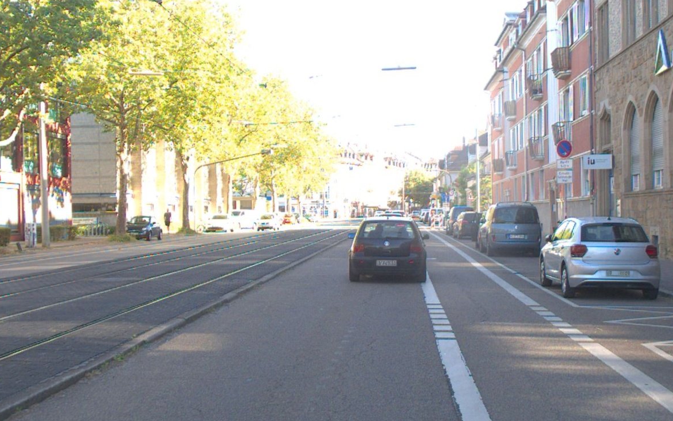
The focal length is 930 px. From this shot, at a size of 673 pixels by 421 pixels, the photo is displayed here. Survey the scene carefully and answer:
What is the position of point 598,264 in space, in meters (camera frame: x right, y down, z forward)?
(4.68, 0.92, 16.45)

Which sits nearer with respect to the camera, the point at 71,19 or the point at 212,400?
the point at 212,400

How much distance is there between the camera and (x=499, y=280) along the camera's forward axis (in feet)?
67.5

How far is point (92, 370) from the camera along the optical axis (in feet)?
28.2

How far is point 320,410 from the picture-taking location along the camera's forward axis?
722 cm

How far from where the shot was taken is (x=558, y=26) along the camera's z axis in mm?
42519

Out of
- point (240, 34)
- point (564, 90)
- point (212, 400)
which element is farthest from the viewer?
point (240, 34)

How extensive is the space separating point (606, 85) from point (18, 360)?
28560 millimetres

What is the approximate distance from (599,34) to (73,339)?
94.3 feet

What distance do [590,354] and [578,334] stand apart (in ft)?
5.51

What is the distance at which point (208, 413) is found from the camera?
281 inches

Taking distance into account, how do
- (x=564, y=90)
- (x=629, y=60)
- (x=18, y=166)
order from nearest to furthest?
(x=629, y=60), (x=564, y=90), (x=18, y=166)

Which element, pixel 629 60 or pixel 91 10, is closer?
pixel 629 60

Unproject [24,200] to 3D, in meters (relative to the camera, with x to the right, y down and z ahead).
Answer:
(-17.42, -0.53, 52.16)

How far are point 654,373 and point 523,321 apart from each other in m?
4.19

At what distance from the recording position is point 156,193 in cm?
8020

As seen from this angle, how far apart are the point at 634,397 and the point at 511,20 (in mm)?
56258

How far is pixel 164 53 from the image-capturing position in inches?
1952

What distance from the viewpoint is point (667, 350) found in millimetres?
10446

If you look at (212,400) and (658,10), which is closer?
(212,400)

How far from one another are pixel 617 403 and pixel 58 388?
4606mm

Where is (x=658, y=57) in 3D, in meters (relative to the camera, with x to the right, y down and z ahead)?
(9.32, -4.22, 26.60)

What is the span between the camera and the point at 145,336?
35.4 feet
